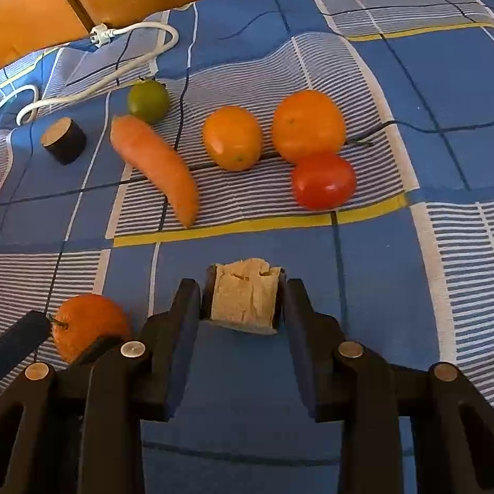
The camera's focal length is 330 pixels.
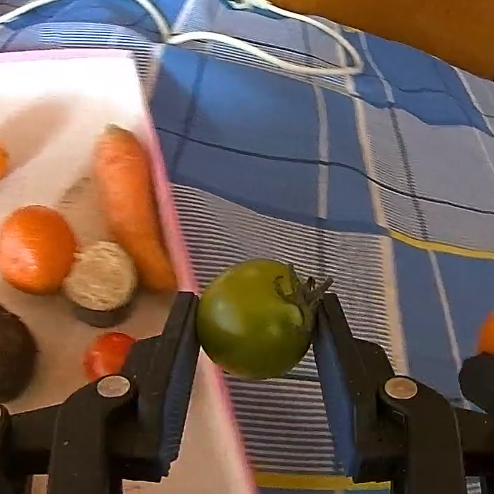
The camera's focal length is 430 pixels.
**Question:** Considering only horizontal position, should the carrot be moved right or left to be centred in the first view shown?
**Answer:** right

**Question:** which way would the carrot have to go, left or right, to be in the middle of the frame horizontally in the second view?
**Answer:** right

